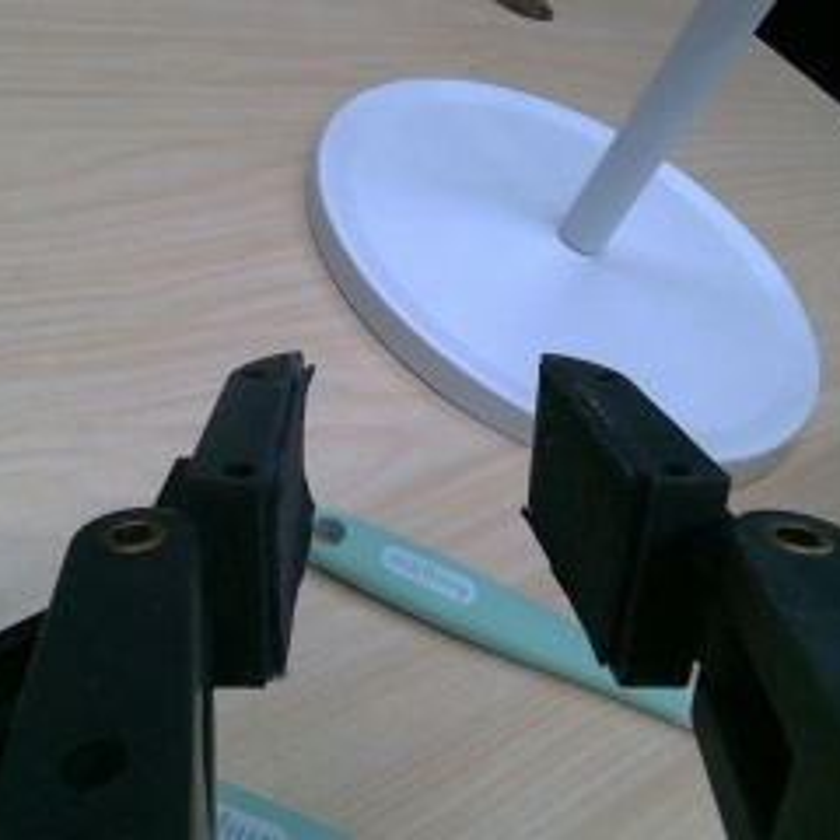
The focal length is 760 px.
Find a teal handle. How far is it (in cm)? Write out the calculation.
Pixel: (390, 568)
Edges: (490, 646), (515, 593)
Apparent size = sqrt((515 - 490)**2 + (646 - 593)**2) = 59 px
Real size ~ 1.4 cm
Depth = focal length * real size / apparent size = 760 * 1.4 / 59 = 18.0 cm
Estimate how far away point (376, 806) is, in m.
0.15
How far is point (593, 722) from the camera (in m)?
0.18
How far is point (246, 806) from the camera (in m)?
0.14
